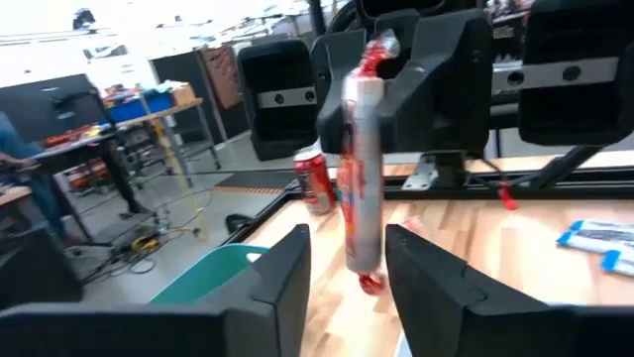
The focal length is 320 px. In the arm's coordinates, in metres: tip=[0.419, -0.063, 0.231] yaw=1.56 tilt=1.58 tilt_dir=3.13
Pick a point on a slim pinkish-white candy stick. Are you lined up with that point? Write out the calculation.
Slim pinkish-white candy stick: at (362, 178)
Spot straight below the gripper: (349, 237)
Error right in the picture ≈ 0.007 m
Error up in the picture ≈ -0.006 m, ignoring height (the point only appears above the landing spot because of the viewpoint)
Picture right, in the arm's axes = (cos(yaw), sin(yaw)) = (cos(1.56), sin(1.56)) = (0.011, 1.000)
Picture up, in the arm's axes = (-sin(yaw), cos(yaw)) = (-1.000, 0.011)
Move = error right × picture right + error up × picture up = 0.007 × (0.011, 1.000) + (-0.006) × (-1.000, 0.011) = (0.006, 0.007) m
Target = tip + move = (0.419, -0.063) + (0.006, 0.007) = (0.425, -0.056) m
Length of the move = √(0.006² + 0.007²) = 0.009 m
Lined up (within 0.02 m)? 0.009 < 0.02, so yes
